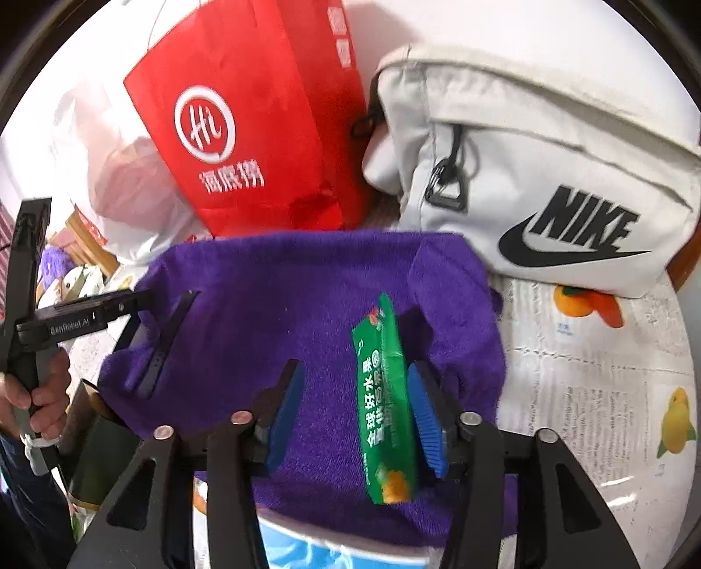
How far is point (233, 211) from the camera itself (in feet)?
0.913

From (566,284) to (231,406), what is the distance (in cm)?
29.6

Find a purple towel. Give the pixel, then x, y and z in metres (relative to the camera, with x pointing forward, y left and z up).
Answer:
[285, 298], at (0.239, 0.064, 0.000)

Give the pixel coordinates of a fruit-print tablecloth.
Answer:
[591,394]

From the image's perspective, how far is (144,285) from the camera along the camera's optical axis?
25.2 centimetres

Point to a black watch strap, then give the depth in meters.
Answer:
[160,349], 0.230 meters

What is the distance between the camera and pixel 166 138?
20.7 cm

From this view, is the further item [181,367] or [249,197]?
[249,197]

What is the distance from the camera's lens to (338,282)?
234 millimetres

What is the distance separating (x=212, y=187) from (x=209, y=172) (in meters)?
0.023

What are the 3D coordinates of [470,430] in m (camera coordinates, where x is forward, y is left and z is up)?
(0.069, -0.034, -0.040)

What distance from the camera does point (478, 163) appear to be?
6.05 inches

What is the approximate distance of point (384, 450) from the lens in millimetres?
114

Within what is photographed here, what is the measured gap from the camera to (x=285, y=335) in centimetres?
21.6

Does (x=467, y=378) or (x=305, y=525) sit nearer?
(x=305, y=525)

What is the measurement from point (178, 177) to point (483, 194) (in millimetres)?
332

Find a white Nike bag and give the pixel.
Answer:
[547, 184]

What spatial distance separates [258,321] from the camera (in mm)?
230

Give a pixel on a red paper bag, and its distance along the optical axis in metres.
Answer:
[262, 144], 0.194 metres

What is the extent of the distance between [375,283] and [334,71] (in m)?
0.193

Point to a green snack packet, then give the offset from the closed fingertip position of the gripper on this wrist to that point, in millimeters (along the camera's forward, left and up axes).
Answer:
[385, 402], offset (1, -14, -17)

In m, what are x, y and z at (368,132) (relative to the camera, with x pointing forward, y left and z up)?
(0.236, -0.012, 0.167)
